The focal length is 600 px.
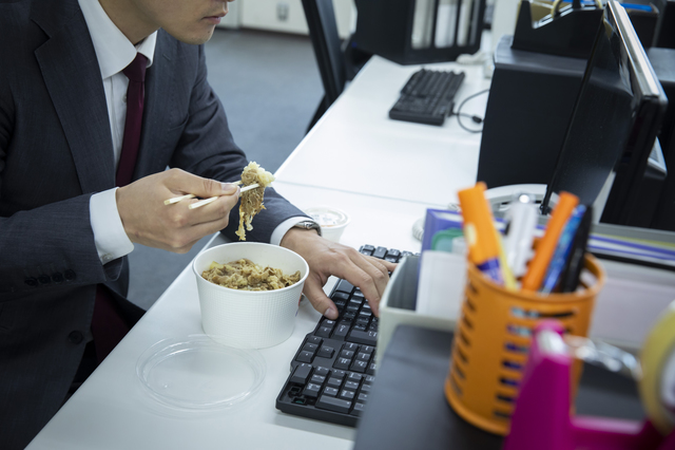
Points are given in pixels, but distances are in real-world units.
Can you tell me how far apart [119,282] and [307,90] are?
12.3 feet

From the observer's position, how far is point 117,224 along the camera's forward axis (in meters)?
0.88

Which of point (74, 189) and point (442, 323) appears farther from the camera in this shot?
point (74, 189)

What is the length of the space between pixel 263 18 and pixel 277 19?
16 centimetres

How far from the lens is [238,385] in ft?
2.54

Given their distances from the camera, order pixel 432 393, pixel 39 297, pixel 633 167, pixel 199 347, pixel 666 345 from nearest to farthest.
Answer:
1. pixel 666 345
2. pixel 432 393
3. pixel 633 167
4. pixel 199 347
5. pixel 39 297

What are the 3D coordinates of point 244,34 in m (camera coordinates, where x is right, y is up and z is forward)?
(-0.98, 2.00, 6.27)

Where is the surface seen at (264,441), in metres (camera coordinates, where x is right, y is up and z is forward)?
(-0.08, -0.25, 0.69)

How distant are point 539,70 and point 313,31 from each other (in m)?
1.16

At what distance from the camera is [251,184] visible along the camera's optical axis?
0.97m

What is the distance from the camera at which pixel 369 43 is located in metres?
2.29

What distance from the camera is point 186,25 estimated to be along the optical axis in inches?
42.6

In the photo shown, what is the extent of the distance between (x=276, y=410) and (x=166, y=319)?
269 mm

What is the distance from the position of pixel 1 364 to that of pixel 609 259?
968mm

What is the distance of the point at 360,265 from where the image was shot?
3.19ft

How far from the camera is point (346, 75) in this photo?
2.63 metres

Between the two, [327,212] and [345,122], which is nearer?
[327,212]

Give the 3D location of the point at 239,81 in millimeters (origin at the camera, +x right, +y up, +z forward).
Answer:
(-809, 1185, 4953)

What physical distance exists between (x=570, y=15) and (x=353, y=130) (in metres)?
0.66

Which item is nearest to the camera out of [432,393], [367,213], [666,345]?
[666,345]

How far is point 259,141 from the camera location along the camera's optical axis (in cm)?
391

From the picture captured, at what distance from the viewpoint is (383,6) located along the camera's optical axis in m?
2.15

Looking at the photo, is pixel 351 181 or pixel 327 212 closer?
pixel 327 212
